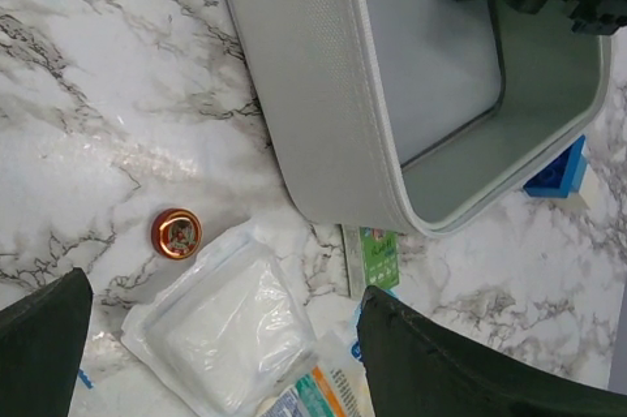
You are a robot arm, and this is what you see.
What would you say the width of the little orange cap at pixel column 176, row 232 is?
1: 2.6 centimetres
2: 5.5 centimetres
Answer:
1
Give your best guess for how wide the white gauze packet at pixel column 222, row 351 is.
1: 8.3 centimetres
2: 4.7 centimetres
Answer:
1
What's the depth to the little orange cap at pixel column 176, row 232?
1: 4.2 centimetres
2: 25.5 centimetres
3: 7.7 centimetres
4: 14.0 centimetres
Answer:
2
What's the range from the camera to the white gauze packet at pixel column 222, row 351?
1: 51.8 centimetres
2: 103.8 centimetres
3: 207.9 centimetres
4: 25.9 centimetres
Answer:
4
